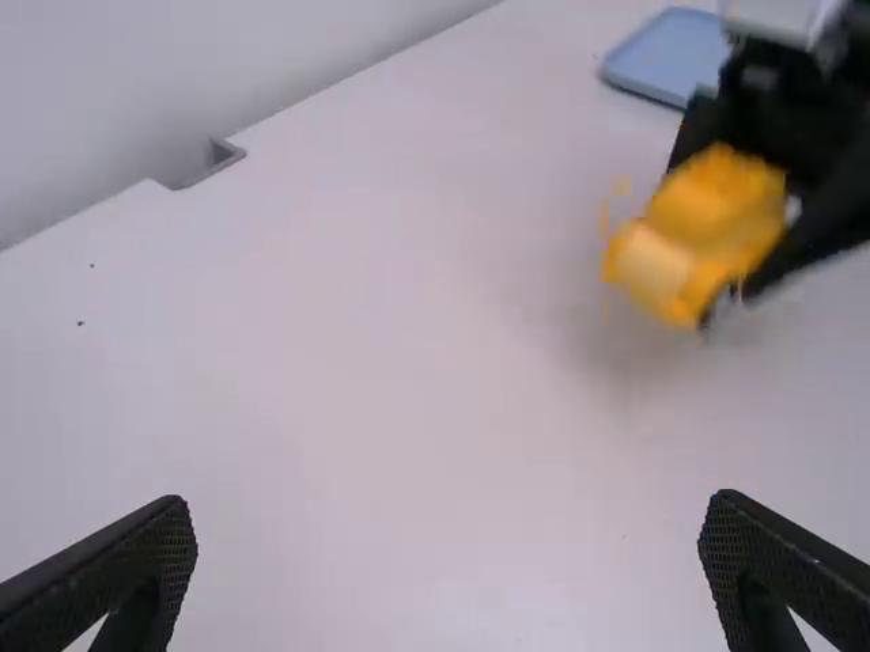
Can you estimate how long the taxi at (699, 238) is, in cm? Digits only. 9.0
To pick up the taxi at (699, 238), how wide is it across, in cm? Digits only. 5.6
